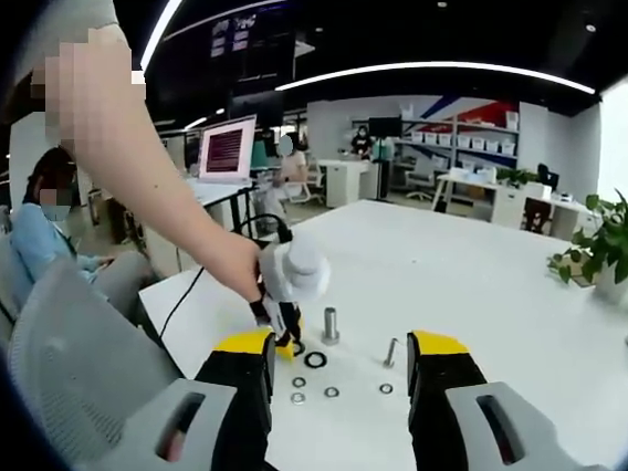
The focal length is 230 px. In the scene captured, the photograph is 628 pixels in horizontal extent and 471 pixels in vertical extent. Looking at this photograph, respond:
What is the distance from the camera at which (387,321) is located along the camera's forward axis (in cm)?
40.1

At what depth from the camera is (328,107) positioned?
6.00m

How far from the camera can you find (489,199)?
140.40 inches

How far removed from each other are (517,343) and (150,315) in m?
0.75

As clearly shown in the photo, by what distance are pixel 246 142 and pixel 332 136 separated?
5.98 meters

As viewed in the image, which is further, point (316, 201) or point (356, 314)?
point (316, 201)

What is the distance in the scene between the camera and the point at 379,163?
13.525 feet

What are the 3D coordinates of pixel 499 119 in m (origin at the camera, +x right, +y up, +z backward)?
(4.129, 2.639, -3.542)

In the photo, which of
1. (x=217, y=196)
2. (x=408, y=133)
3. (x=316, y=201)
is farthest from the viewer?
(x=408, y=133)

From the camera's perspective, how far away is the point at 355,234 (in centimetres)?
81.9

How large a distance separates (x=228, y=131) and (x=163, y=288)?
2.035ft

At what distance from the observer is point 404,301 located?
1.490ft

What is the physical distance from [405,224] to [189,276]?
806mm

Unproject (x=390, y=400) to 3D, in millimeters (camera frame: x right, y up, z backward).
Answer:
(97, -225, -244)

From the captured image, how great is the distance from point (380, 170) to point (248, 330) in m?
4.25

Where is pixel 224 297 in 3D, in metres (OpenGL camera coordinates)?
(-0.200, -0.139, -0.482)

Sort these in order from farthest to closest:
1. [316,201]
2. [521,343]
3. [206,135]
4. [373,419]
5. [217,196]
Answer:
1. [316,201]
2. [206,135]
3. [217,196]
4. [521,343]
5. [373,419]

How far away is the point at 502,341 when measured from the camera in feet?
0.95

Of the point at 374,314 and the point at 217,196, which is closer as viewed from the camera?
the point at 374,314

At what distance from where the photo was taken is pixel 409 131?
506.5cm

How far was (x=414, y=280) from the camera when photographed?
0.53 meters

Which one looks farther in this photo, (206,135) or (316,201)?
(316,201)

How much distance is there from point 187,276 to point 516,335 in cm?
78.4
